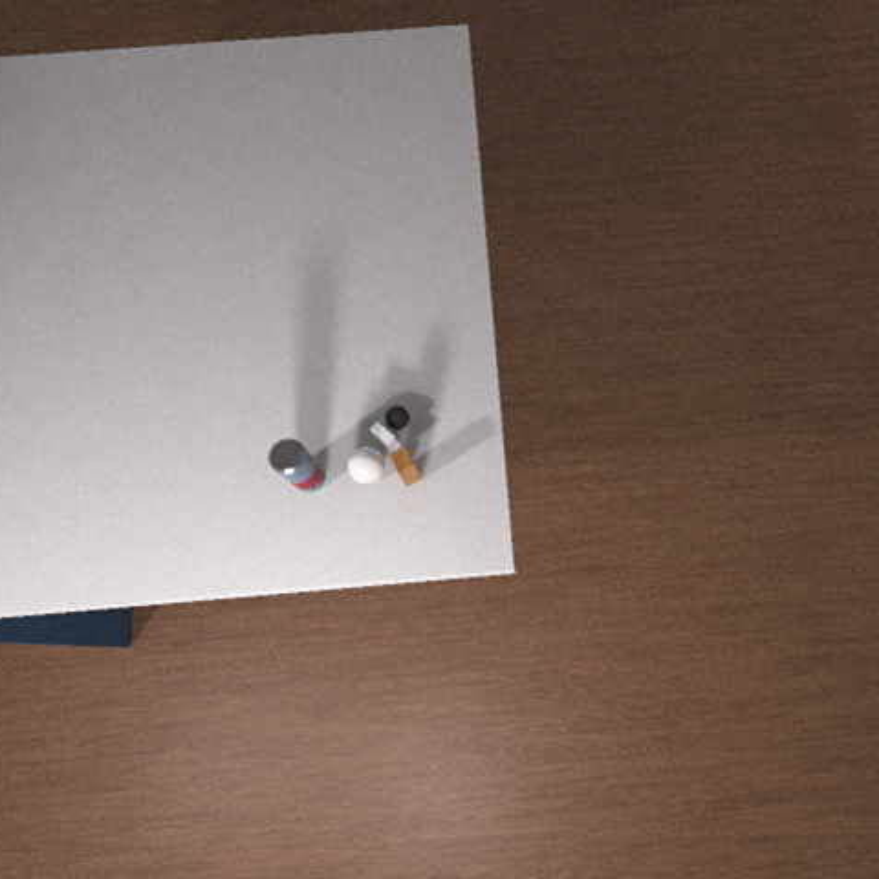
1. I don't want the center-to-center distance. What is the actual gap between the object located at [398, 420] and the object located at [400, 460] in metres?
0.054
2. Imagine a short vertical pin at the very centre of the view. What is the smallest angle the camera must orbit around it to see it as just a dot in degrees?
18
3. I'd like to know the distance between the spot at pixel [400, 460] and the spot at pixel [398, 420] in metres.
0.101
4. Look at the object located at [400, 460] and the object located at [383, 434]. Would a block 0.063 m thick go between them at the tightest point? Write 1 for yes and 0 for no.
0
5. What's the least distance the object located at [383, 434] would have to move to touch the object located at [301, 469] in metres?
0.095
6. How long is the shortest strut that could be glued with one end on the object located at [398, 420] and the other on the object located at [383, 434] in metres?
0.009
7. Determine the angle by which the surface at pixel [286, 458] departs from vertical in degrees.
89
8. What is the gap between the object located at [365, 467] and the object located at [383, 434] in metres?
0.017
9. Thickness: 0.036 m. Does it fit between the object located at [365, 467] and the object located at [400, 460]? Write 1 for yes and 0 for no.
0
